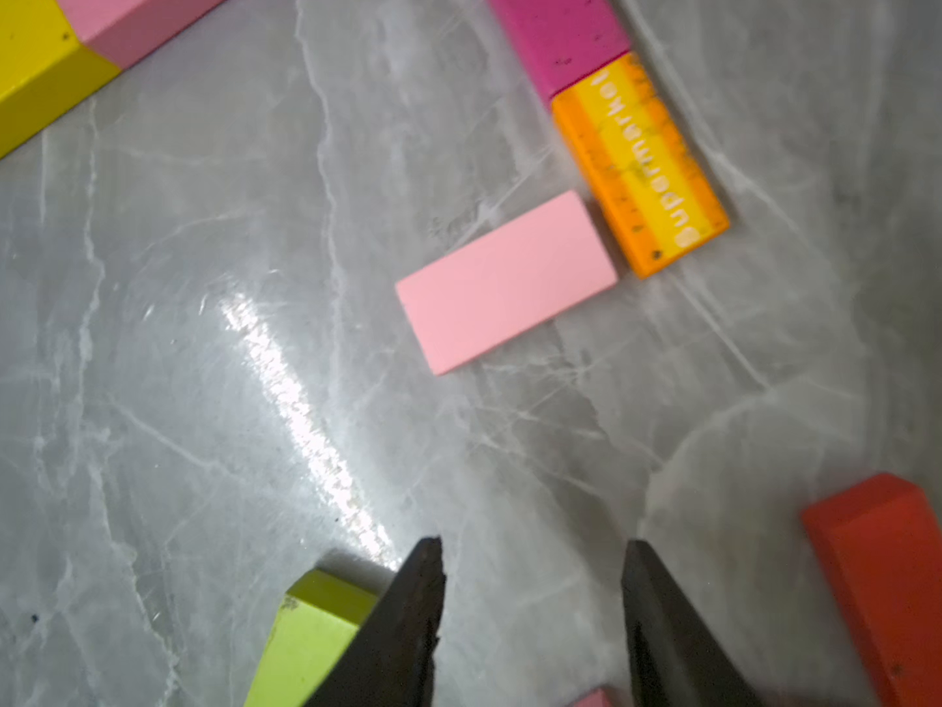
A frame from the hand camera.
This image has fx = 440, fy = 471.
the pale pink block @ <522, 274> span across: 2.9cm
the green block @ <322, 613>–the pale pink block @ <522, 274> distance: 10.7cm
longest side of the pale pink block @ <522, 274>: 6.0cm
